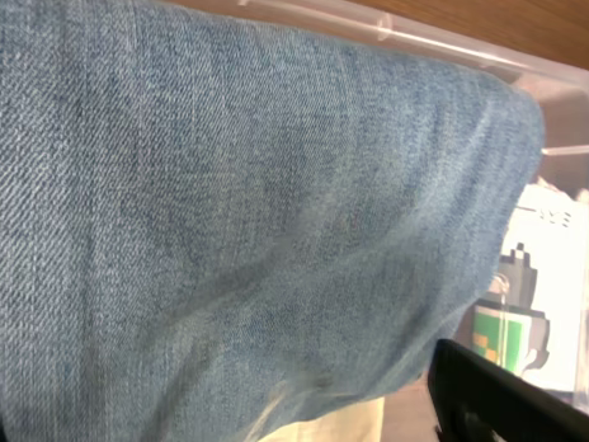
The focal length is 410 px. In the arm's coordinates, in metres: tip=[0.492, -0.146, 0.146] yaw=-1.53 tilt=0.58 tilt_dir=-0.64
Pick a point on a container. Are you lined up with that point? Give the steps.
Container: pixel (569, 92)
Where the gripper would land: (135, 269)
Gap right in the picture ~ 0.173 m
Gap up in the picture ~ 0.089 m
Picture right, in the arm's axes = (cos(yaw), sin(yaw)) = (cos(-1.53), sin(-1.53)) = (0.041, -0.999)
Picture up, in the arm's axes = (-sin(yaw), cos(yaw)) = (0.999, 0.041)
Move = gap right * picture right + gap up * picture up = 0.173 * (0.041, -0.999) + 0.089 * (0.999, 0.041) = (0.096, -0.169) m
Goal = tip + move = (0.492, -0.146) + (0.096, -0.169) = (0.588, -0.315) m
Distance to move = sqrt(0.096**2 + (-0.169)**2) = 0.194 m
Lined up (within 0.02 m)? 0.194 >= 0.02, so no
